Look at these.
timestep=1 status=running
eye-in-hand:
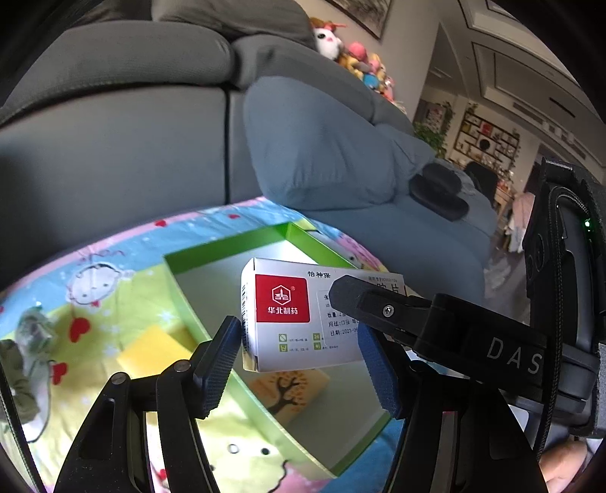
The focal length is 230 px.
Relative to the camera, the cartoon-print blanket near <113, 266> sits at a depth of 28 cm.
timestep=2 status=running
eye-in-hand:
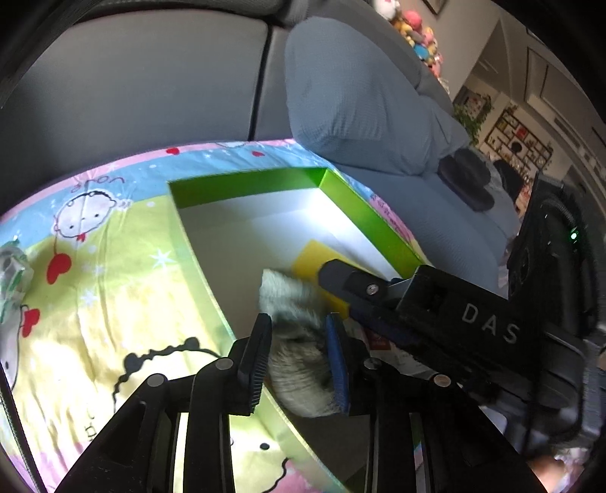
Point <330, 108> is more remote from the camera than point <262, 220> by 9 cm.
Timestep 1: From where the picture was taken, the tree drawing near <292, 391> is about 18 cm away.
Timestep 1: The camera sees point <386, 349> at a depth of 8 cm.
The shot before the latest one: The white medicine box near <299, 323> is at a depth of 10 cm.
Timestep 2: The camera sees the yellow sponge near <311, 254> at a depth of 22 cm.
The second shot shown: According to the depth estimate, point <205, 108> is 38 cm from the camera.
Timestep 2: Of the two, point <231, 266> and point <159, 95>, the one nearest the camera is point <231, 266>.
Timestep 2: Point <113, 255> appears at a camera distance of 18 cm.
